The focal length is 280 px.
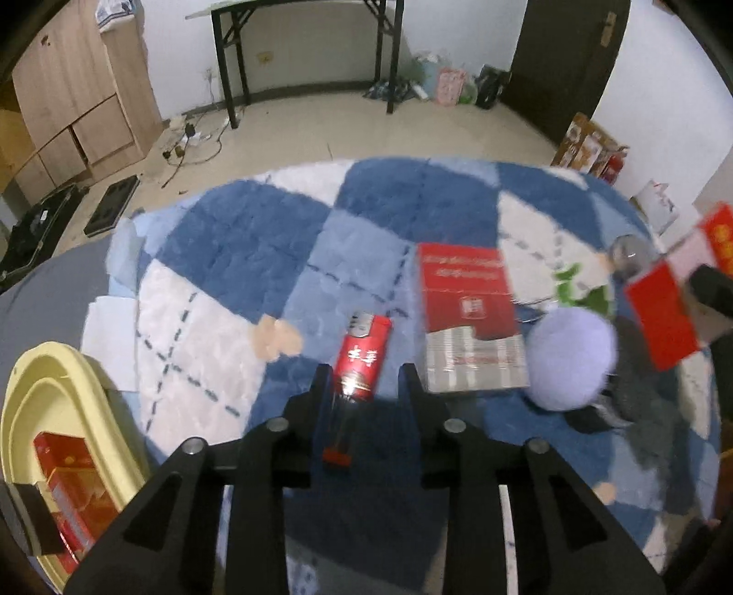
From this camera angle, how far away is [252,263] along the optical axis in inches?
6.69

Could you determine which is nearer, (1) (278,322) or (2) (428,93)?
(1) (278,322)

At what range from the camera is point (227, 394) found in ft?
0.446

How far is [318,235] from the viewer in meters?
0.181

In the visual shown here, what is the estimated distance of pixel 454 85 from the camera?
4.194 ft

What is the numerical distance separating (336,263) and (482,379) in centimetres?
10.8

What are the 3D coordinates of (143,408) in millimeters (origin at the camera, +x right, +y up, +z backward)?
(-134, -64, -124)

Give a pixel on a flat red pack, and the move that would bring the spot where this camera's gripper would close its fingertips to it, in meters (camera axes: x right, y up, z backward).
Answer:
(467, 316), offset (0.053, 0.028, -0.004)

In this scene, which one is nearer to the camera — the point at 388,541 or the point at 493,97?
the point at 388,541

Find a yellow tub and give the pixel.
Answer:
[51, 389]

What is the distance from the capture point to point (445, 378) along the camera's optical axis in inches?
4.80

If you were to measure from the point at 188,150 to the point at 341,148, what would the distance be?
789 millimetres

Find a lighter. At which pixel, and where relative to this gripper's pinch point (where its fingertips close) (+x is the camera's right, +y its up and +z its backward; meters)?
(360,362), offset (-0.001, 0.006, -0.006)

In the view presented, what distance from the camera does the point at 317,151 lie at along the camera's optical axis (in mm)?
1048

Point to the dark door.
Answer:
[564,60]

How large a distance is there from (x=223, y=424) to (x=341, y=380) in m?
0.071

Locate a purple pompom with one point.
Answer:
(573, 362)

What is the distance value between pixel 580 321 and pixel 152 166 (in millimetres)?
1640

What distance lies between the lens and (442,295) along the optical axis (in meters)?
0.140

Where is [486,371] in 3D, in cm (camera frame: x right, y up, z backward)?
(5.9, -3.3, -12.3)

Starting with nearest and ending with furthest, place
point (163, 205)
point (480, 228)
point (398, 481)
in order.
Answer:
point (398, 481) < point (480, 228) < point (163, 205)

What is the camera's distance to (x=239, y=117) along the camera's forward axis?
4.004 ft
